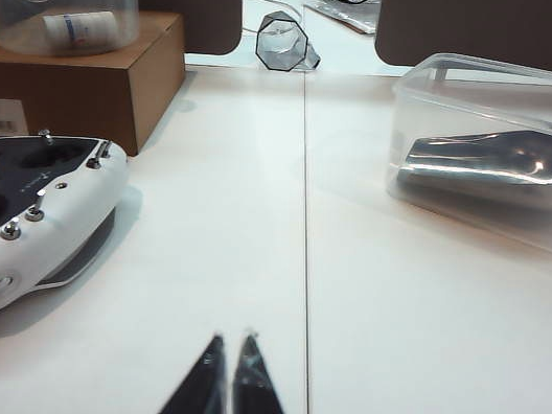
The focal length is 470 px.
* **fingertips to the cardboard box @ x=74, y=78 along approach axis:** 14.3 inches
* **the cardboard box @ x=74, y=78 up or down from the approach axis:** down
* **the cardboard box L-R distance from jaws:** 7.4 inches left
